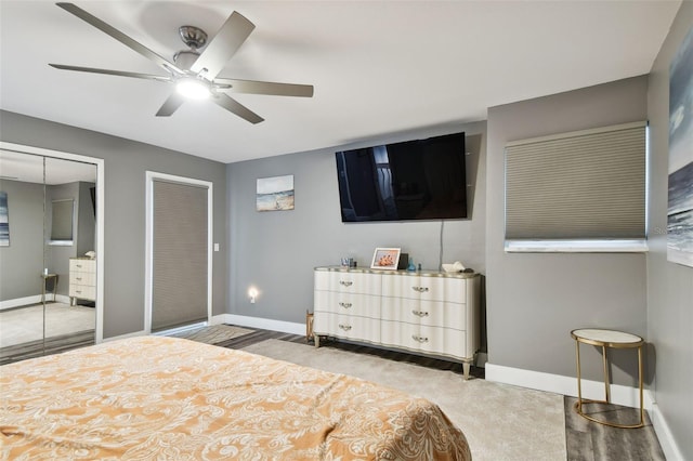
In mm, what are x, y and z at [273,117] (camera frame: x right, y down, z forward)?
(-751, -1163, 3682)

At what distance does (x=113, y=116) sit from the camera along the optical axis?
3.60 metres

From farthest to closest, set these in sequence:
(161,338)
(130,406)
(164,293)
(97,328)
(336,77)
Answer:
1. (164,293)
2. (97,328)
3. (336,77)
4. (161,338)
5. (130,406)

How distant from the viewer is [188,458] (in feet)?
3.29

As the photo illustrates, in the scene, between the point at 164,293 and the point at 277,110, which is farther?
the point at 164,293

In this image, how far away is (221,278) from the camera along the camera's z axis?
5.62 m

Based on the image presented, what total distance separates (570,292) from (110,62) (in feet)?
12.8

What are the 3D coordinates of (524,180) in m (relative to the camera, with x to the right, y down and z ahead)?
(1.58, -0.45, 3.17)

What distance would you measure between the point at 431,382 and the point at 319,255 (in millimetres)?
2217

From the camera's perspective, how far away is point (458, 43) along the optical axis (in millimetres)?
2293

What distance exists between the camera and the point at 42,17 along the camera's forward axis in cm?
203

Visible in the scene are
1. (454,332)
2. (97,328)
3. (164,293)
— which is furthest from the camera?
(164,293)

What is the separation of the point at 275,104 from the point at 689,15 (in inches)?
112

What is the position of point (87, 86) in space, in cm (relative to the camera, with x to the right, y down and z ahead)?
(-210, -117, 290)

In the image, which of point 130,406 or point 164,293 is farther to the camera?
point 164,293

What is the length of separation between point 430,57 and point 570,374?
108 inches

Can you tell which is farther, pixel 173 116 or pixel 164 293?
pixel 164 293

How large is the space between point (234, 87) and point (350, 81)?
3.18ft

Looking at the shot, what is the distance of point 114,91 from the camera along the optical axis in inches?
118

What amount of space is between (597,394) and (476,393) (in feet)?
2.97

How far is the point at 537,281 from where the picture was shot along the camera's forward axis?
311 cm

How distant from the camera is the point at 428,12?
199 centimetres

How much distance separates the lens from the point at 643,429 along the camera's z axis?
2.42 m
